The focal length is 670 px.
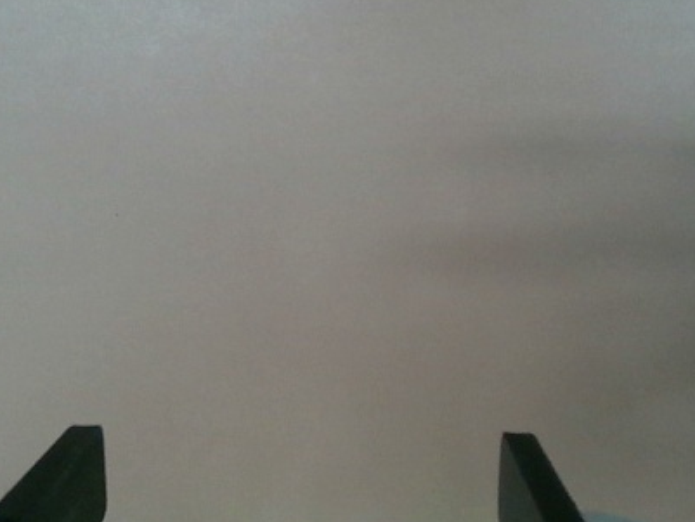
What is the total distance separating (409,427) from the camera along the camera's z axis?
26.89 inches

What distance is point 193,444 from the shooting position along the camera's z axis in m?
0.69

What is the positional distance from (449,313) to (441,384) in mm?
74

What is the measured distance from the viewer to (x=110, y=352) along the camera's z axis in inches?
26.29

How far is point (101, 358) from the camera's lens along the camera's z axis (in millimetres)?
670

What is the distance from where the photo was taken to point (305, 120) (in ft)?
1.97

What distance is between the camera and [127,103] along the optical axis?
60.0 cm

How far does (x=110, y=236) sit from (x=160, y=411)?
18.5 centimetres

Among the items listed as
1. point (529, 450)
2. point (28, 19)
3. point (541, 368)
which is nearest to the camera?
point (529, 450)

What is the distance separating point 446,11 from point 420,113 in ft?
0.30

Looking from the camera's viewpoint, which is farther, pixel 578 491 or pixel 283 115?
pixel 578 491

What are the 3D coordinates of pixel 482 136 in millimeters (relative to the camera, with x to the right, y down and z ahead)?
(122, -113, 602)

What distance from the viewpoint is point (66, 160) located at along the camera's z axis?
24.24 inches

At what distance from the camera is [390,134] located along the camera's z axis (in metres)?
0.60

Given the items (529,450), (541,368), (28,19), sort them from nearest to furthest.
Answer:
(529,450) → (28,19) → (541,368)

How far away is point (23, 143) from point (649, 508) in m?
0.71

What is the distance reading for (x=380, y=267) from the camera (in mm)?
638

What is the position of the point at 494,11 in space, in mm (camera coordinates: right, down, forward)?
(128, -218, 572)

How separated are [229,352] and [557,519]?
0.57 metres

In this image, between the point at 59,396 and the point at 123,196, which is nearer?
the point at 123,196

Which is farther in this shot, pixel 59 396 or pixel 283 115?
pixel 59 396

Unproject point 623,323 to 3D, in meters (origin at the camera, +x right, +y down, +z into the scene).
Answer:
(0.264, 0.059, 0.648)

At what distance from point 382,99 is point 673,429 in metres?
0.43
